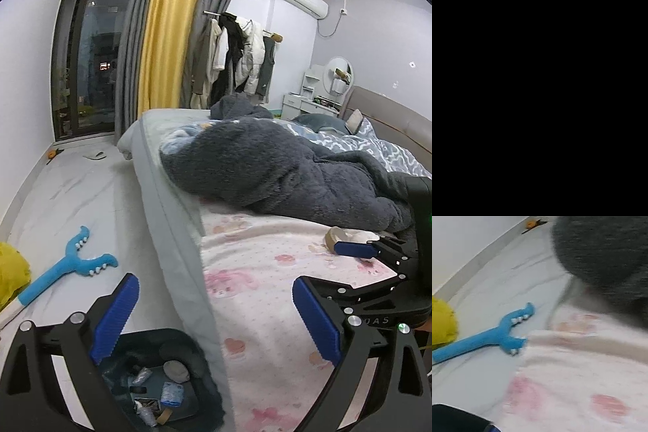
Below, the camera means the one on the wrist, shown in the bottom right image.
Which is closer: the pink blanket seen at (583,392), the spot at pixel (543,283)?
the pink blanket seen at (583,392)
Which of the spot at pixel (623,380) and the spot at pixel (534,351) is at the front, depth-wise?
the spot at pixel (623,380)
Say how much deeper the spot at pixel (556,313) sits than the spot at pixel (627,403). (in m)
approximately 0.105 metres
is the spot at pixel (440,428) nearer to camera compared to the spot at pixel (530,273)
yes
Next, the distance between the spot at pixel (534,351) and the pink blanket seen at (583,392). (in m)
approximately 0.079 metres
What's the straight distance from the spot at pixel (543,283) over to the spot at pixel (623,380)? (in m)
approximately 1.071 metres
